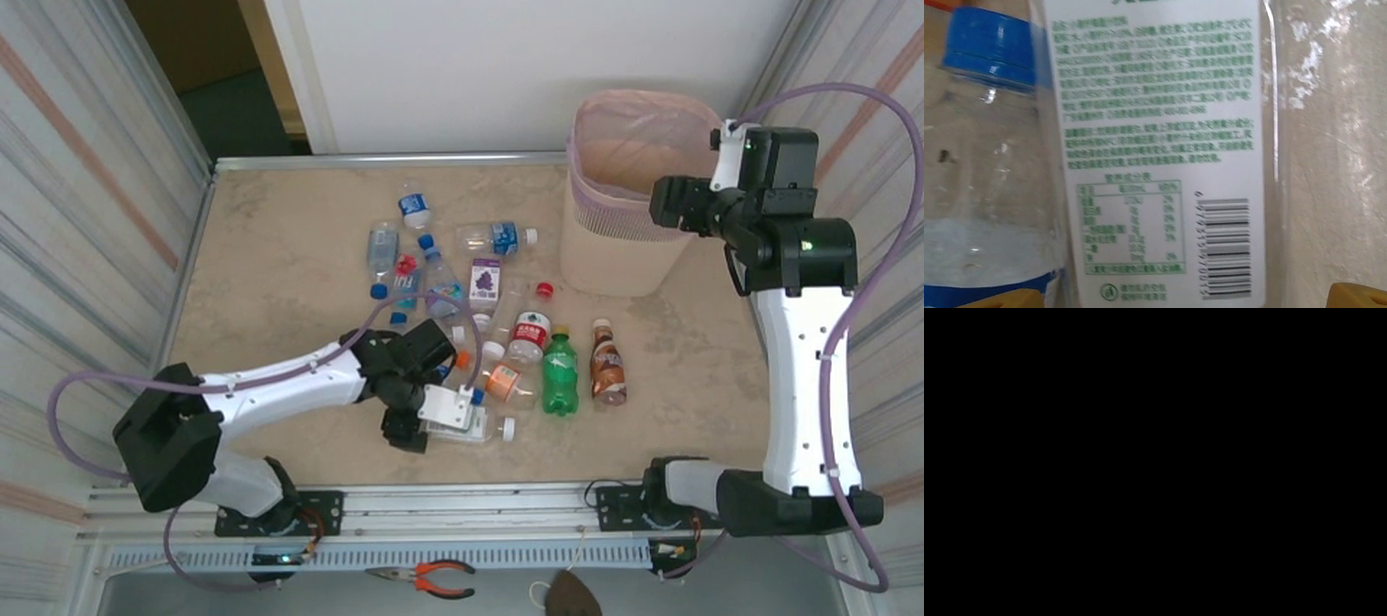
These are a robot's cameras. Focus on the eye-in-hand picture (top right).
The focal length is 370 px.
What's the approach distance from the fingertips to the blue-capped bottle seen at (976, 180)?
Roughly 1.7 cm ahead of the tips.
Please give the horizontal and the vertical move that line up the jaws with the blue-capped bottle seen at (976, 180).
Move the gripper 5.5 cm left and 2.6 cm up.
